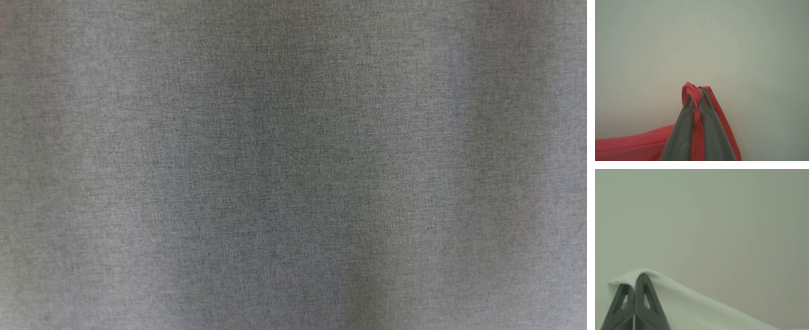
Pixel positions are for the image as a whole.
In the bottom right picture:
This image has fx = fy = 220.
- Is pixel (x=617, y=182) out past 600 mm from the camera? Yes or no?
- No.
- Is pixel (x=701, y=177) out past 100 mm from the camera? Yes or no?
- Yes.
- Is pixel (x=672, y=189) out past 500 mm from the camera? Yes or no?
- No.
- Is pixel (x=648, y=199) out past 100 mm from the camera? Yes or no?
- Yes.
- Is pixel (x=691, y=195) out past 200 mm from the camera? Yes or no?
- Yes.
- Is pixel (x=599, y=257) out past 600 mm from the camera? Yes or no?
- No.
